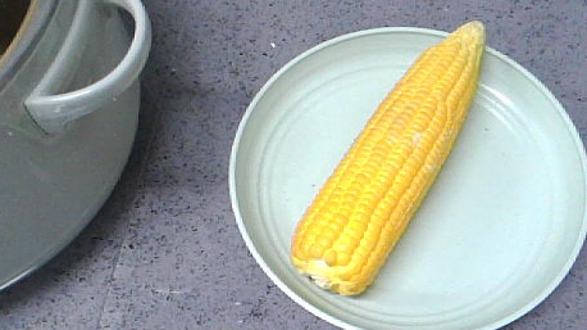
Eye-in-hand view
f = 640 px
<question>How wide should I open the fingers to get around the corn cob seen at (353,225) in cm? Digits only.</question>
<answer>4</answer>
